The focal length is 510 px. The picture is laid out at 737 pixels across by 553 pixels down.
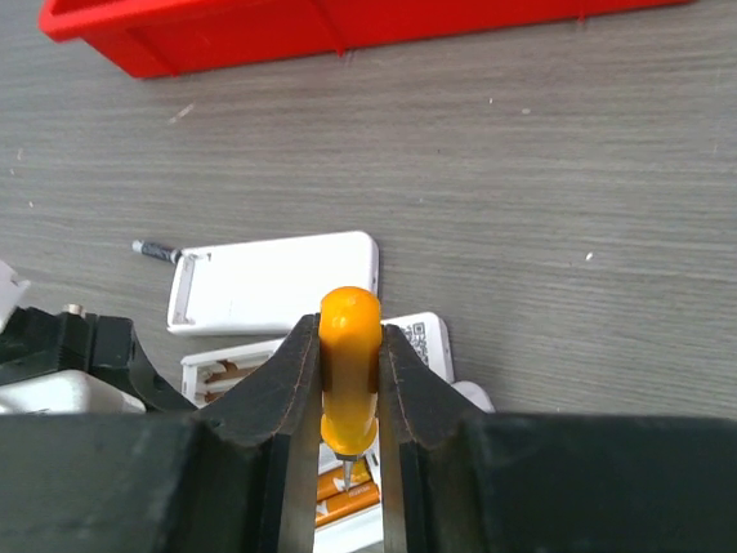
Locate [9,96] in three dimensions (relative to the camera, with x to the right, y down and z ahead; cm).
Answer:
(-35.2, -17.7, 48.2)

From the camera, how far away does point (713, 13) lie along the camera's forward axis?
25.4 centimetres

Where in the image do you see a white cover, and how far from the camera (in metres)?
[276, 280], 0.279 metres

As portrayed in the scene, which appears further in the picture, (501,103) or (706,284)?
(501,103)

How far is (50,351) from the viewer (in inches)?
6.48

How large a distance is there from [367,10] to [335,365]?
24.3 centimetres

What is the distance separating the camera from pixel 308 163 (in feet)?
1.04

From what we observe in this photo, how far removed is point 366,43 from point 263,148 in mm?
96

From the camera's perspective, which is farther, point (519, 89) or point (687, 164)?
point (519, 89)

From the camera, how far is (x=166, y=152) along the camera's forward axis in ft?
1.22

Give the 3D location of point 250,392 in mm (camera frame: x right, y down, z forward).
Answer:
(-21, 21, 90)

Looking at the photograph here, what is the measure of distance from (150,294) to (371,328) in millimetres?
261

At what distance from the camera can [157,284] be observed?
0.33m

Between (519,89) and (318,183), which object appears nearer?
(519,89)

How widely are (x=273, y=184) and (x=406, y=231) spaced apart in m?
0.10

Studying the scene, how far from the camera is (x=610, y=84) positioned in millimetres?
262

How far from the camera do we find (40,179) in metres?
0.42

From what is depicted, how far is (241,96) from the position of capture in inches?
14.20
